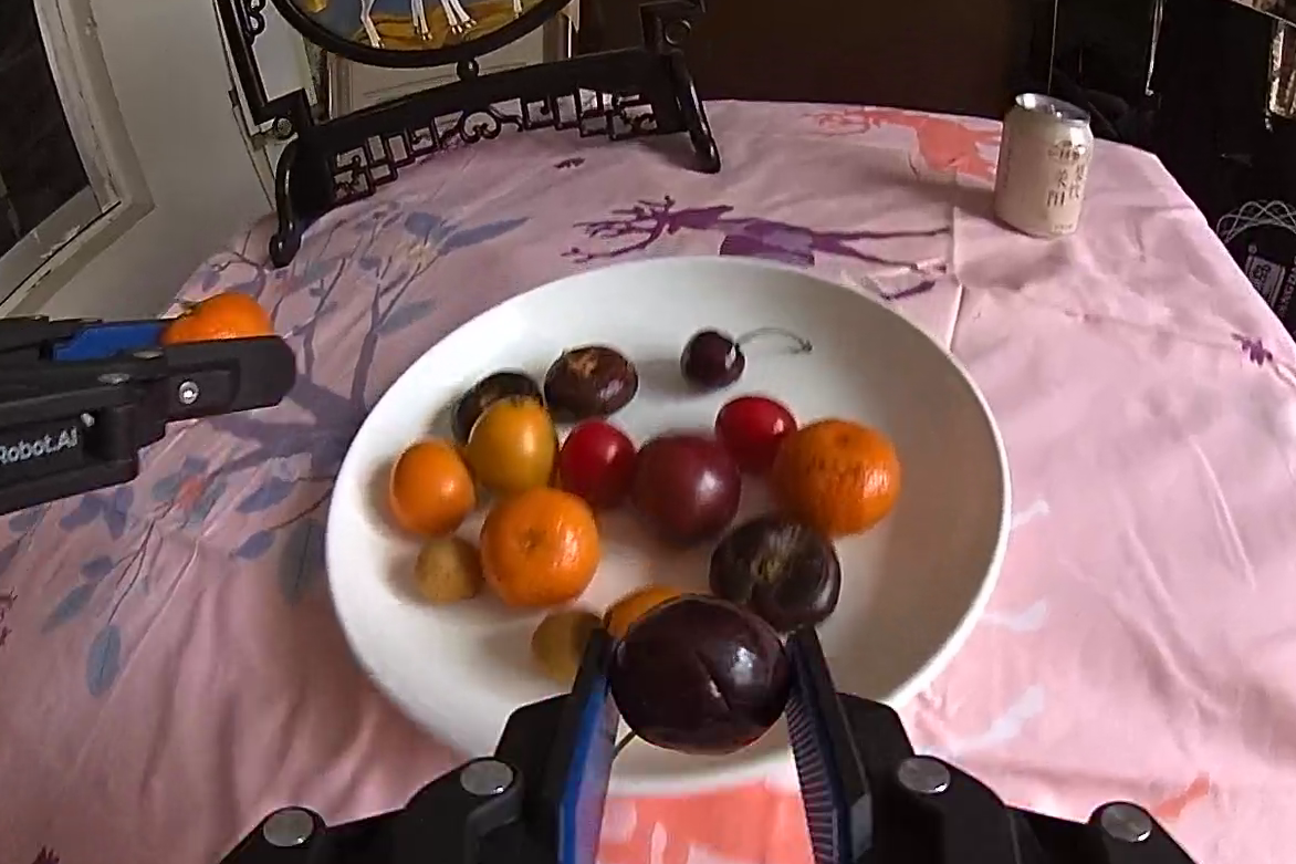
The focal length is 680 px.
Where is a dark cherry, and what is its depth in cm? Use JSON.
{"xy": [701, 675], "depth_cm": 10.0}
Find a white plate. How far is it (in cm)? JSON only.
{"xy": [916, 581], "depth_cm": 21.7}
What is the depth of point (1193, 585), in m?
0.214
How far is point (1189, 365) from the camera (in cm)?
29.6
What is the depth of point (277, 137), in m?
1.165
